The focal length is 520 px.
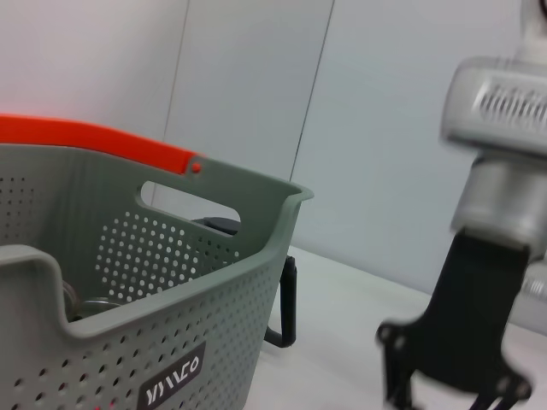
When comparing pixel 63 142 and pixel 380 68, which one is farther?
pixel 380 68

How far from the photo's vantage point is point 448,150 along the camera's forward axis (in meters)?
0.829

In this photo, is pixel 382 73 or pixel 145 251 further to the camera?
pixel 382 73

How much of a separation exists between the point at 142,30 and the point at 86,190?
180 mm

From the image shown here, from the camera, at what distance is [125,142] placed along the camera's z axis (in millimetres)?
487

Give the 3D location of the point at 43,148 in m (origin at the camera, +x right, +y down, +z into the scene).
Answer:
(-0.195, -0.052, 0.457)

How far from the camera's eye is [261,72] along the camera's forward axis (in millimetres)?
787

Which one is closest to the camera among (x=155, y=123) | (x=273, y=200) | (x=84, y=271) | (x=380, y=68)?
(x=273, y=200)

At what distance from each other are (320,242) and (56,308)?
0.777 meters

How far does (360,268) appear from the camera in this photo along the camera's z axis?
0.910 m

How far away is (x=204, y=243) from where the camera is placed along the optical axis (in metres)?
0.467

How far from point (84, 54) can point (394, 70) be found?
53.4 centimetres

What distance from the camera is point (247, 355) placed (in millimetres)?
374

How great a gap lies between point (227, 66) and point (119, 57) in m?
0.204

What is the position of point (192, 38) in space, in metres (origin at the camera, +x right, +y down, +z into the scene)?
(-0.089, -0.203, 0.622)

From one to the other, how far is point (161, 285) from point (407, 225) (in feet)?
1.669

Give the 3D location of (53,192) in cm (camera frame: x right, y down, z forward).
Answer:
(-19.6, -1.4, 47.9)

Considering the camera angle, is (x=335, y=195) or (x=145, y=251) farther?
(x=335, y=195)

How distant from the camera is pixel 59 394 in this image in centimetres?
20.1

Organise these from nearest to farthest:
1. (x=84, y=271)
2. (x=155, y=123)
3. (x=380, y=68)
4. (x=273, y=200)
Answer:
(x=273, y=200) < (x=84, y=271) < (x=155, y=123) < (x=380, y=68)

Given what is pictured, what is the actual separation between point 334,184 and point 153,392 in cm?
69.7

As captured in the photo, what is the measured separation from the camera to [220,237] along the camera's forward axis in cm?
46.0

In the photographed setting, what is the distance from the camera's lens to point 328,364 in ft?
1.750
